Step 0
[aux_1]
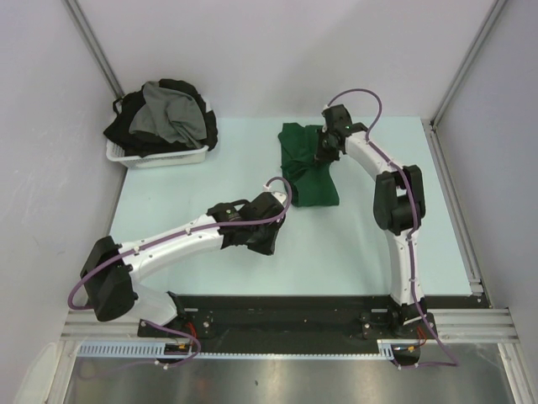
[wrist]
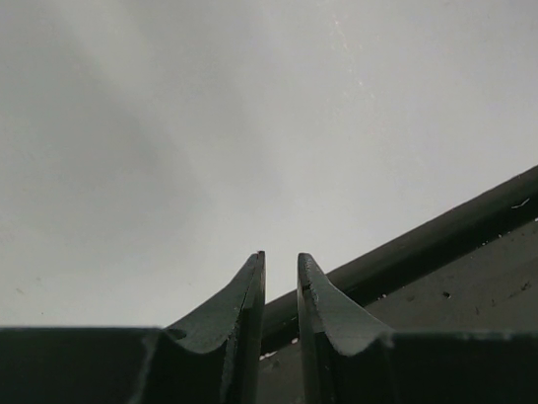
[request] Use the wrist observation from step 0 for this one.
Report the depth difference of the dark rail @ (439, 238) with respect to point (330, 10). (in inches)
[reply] 2.7 inches.
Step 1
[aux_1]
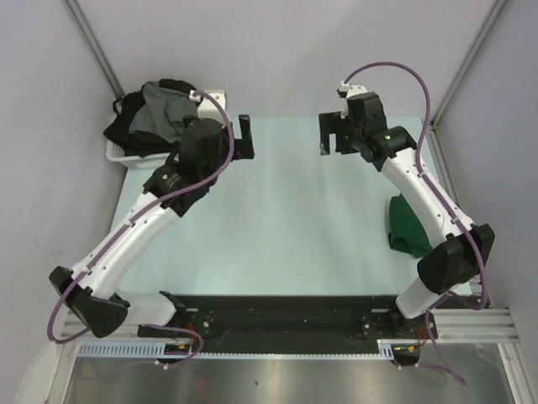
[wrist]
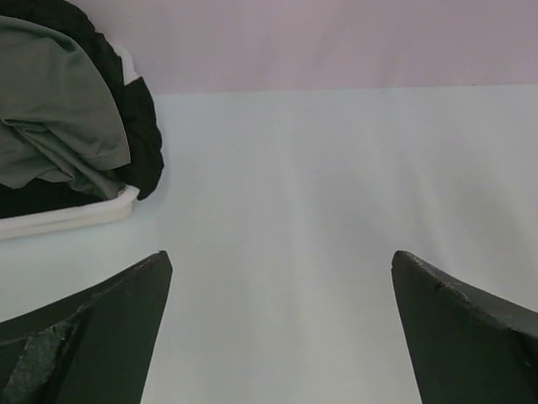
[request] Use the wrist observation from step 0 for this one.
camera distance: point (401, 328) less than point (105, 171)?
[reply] No.
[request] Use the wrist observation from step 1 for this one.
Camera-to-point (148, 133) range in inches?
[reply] 18.3 inches.
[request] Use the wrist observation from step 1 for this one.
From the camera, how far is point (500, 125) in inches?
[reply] 25.2 inches.
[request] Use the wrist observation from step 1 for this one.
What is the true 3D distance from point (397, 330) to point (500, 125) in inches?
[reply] 16.0 inches.
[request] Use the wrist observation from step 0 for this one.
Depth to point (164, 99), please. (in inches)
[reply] 8.6 inches.
